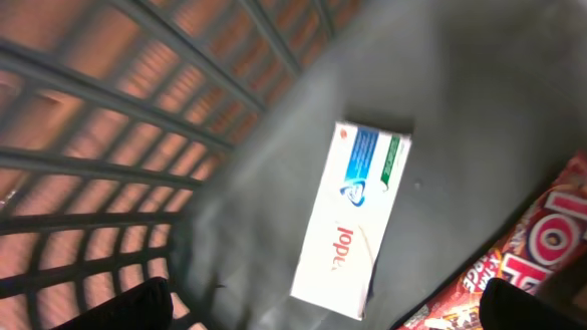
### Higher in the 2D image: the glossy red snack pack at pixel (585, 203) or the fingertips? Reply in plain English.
The glossy red snack pack at pixel (585, 203) is higher in the 2D image.

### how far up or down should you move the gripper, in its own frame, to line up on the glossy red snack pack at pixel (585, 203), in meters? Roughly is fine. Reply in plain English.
The gripper's vertical error to the glossy red snack pack at pixel (585, 203), expressed in its own frame, is 0.03 meters down.

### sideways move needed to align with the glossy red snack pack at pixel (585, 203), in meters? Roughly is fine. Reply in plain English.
Relative to the jaws, the side-to-side position of the glossy red snack pack at pixel (585, 203) is 0.17 meters right.

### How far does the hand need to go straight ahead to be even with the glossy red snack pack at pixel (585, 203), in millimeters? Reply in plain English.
The gripper's remaining advance to be level with the glossy red snack pack at pixel (585, 203) is 107 millimeters.

